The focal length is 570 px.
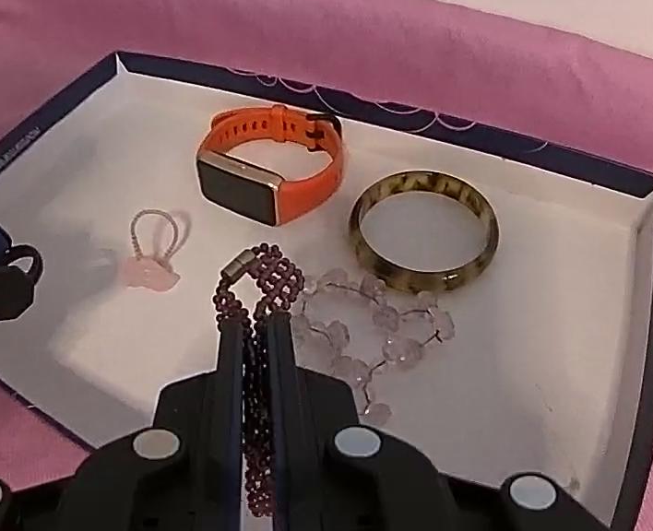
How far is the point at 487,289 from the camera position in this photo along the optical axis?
216mm

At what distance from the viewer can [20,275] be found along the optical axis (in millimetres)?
152

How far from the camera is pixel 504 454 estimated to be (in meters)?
0.17

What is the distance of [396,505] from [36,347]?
0.18m

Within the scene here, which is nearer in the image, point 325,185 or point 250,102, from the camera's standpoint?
point 325,185

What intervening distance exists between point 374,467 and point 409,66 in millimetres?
269

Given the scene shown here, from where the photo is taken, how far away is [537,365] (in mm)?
194

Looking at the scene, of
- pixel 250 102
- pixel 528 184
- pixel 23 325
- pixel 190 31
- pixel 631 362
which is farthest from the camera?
pixel 190 31

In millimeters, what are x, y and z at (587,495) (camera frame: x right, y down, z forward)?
(87, 77, 162)

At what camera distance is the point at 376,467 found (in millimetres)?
77

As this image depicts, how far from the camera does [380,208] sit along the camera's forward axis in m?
0.24

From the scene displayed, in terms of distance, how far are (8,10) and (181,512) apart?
0.52 meters

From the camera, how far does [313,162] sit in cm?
26.5

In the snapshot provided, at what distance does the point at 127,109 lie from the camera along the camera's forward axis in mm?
299

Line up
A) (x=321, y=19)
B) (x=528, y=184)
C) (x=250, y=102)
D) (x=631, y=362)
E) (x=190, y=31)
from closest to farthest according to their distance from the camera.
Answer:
(x=631, y=362), (x=528, y=184), (x=250, y=102), (x=321, y=19), (x=190, y=31)

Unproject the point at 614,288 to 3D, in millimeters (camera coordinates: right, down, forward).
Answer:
(119, 12, 213)

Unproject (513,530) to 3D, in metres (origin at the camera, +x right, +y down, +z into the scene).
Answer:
(0.026, 0.036, 0.067)

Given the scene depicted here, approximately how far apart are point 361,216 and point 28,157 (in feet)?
0.57

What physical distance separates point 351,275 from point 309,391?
125 mm

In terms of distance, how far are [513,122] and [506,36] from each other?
1.85 inches

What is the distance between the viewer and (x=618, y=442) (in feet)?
0.54

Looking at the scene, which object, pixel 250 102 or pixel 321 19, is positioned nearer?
pixel 250 102

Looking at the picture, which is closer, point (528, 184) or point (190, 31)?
point (528, 184)
